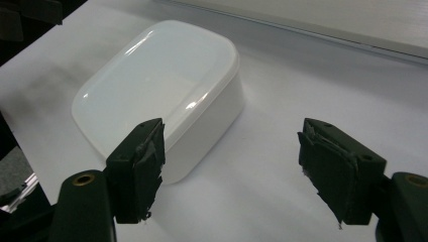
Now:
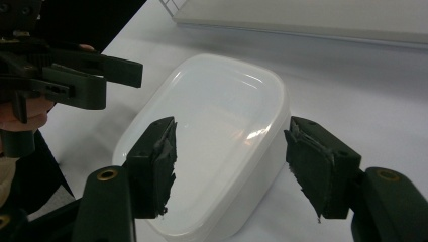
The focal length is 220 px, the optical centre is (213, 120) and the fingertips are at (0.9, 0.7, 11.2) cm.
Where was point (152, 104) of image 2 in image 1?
[115, 61]
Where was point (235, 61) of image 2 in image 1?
[199, 28]
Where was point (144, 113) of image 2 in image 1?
[105, 70]
